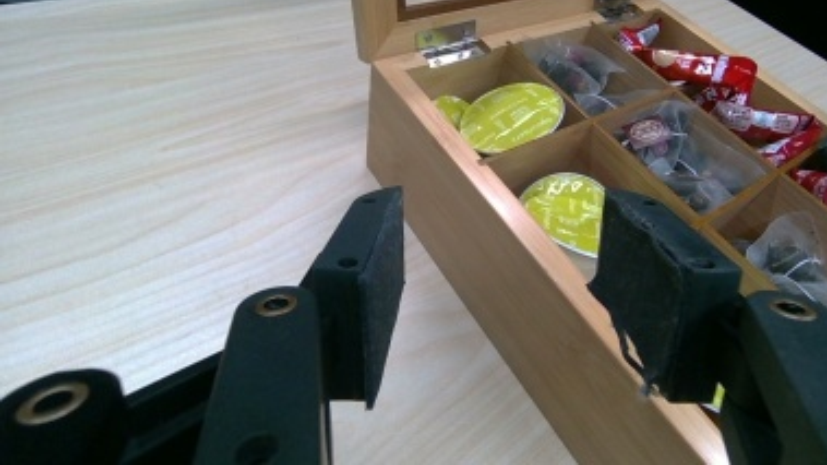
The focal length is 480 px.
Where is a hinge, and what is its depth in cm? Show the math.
Position in the image: (448, 44)
Edges: (447, 27), (455, 61)
Span in pixels = √((455 − 447)² + (61 − 27)²) = 35 px
Physical span ≈ 1.9 cm
Depth = focal length × physical span ÷ span in pixels = 480 × 1.9 ÷ 35 = 26.1 cm
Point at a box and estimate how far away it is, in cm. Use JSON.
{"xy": [518, 278], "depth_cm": 19.0}
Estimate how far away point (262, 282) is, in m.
0.23
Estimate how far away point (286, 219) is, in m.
0.25
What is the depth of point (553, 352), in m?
0.19
